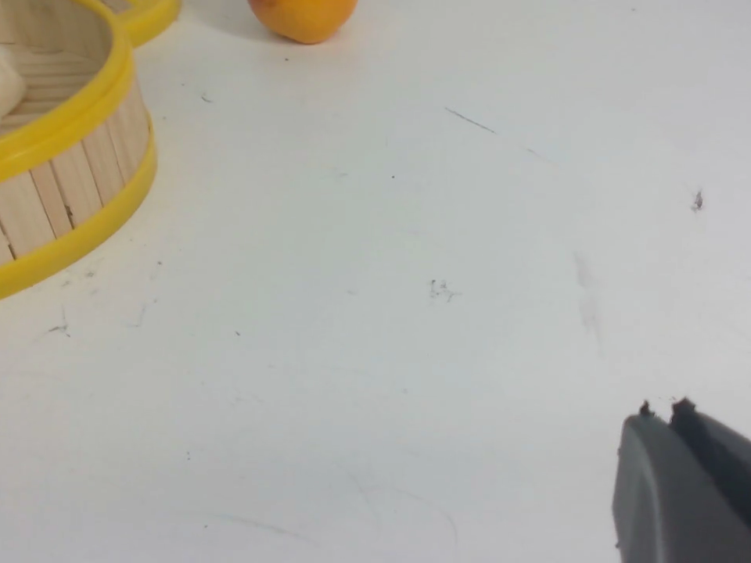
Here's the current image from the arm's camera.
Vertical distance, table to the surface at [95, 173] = 1.3 inches
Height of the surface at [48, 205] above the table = 1.3 inches
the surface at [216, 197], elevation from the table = 0.0 inches
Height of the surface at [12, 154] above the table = 2.4 inches
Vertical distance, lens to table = 8.5 inches
